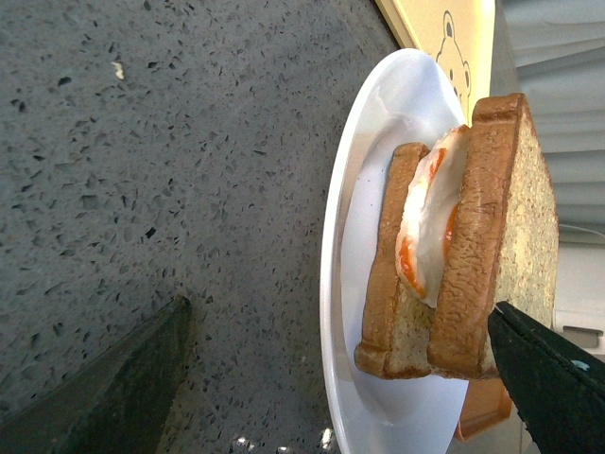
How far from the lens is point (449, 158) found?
17.3 centimetres

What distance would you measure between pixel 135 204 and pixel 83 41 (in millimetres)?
37

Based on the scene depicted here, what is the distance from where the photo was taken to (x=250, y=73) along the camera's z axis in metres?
0.122

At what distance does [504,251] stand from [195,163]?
0.392 feet

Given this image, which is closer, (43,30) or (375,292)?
(43,30)

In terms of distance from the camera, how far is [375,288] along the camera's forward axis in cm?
17.9

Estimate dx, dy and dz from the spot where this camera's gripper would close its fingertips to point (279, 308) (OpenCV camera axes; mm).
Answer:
(-17, 6, 33)

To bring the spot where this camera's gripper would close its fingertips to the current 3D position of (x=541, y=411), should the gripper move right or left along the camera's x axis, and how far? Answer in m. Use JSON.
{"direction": "right", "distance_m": 0.043}

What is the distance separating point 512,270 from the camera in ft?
0.508

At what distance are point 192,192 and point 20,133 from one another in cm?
4.1

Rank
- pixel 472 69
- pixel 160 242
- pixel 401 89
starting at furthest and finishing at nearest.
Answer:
pixel 472 69 → pixel 401 89 → pixel 160 242

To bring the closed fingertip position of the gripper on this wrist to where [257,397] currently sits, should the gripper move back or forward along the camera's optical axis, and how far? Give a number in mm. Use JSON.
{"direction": "forward", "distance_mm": 25}

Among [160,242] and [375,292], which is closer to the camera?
[160,242]

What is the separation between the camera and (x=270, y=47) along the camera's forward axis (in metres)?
0.130

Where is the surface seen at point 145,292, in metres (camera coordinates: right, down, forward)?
(-0.039, 0.015, 0.094)

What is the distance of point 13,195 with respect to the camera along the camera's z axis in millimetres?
71

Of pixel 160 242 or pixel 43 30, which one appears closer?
pixel 43 30

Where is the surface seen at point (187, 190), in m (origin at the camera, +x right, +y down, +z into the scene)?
(-0.031, -0.011, 0.103)

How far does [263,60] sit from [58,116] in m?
0.071

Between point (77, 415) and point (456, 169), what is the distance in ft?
0.532

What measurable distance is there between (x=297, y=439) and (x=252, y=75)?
5.23 inches

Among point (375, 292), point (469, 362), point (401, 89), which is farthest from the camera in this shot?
point (375, 292)

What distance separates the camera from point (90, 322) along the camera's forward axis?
3.27 inches

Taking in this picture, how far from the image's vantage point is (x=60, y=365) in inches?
3.10

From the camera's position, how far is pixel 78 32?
8.1 cm

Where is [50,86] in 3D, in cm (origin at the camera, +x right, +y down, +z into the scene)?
(-5.1, -3.0, 7.6)

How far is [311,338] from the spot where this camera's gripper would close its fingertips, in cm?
5.4
